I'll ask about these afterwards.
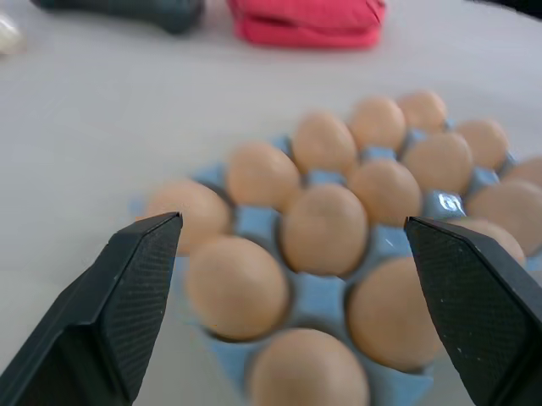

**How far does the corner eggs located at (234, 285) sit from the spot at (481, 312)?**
The estimated distance from the corner eggs located at (234, 285) to the spot at (481, 312) is 7.3 cm.

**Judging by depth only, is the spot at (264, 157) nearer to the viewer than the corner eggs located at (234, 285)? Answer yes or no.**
No.

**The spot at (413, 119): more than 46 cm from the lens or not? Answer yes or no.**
No.

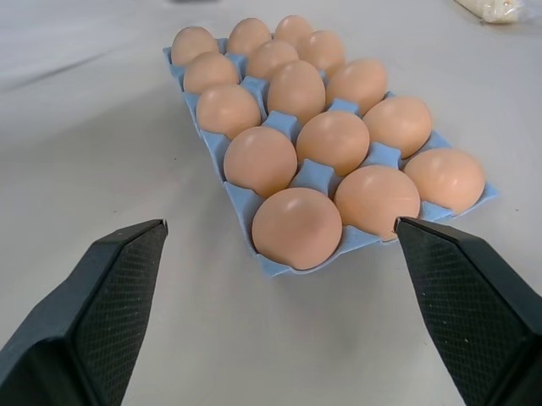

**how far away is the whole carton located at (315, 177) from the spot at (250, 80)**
The estimated distance from the whole carton located at (315, 177) to the spot at (250, 80) is 10.5 cm.

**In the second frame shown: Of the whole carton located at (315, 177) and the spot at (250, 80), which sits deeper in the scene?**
Out of the whole carton located at (315, 177) and the spot at (250, 80), the one further from the camera is the spot at (250, 80).

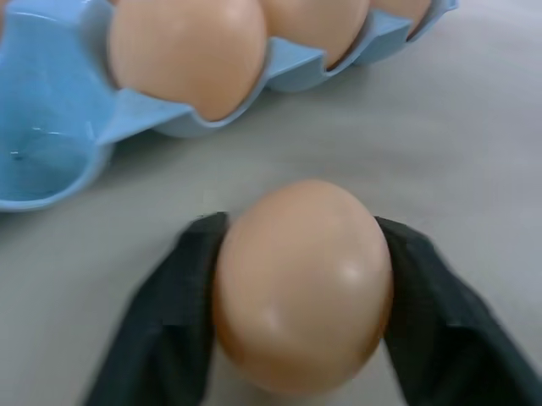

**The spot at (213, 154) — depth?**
The spot at (213, 154) is at a depth of 11.3 cm.

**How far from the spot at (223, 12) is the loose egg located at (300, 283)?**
distance from the loose egg located at (300, 283) to the spot at (223, 12) is roughly 6.5 cm

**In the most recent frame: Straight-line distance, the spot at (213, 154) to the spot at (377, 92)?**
A string stretched from the spot at (213, 154) to the spot at (377, 92) would measure 7.6 cm.

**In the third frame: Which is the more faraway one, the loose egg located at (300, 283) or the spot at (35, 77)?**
As for the loose egg located at (300, 283) and the spot at (35, 77), the farther away is the spot at (35, 77).

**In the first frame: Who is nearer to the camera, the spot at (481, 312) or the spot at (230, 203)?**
Of the spot at (481, 312) and the spot at (230, 203), the lower depth value goes to the spot at (481, 312).

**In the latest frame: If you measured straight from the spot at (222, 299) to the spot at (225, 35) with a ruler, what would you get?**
From the spot at (222, 299) to the spot at (225, 35) it is 6.1 cm.

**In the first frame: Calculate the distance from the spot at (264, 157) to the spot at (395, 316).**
The distance from the spot at (264, 157) to the spot at (395, 316) is 9.1 cm.

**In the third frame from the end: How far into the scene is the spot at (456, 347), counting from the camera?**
The distance from the camera to the spot at (456, 347) is 7.5 cm.

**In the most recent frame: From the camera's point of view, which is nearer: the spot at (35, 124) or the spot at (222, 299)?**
Between the spot at (35, 124) and the spot at (222, 299), the one closer to the camera is the spot at (222, 299).

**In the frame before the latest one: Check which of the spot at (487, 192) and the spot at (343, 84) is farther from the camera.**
For the spot at (487, 192) versus the spot at (343, 84), the deeper object is the spot at (343, 84).

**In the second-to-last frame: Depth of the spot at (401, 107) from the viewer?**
The spot at (401, 107) sits 21.5 cm from the camera.

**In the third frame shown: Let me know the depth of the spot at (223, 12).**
In camera coordinates, the spot at (223, 12) has a depth of 7.8 cm.

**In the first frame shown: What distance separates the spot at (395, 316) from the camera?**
The distance between the lens and the spot at (395, 316) is 11.0 cm.

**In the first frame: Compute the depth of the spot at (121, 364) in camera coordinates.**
Looking through the camera, the spot at (121, 364) is about 6.2 cm away.

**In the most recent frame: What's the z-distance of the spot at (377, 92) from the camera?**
From the lens, the spot at (377, 92) is about 14.1 cm away.

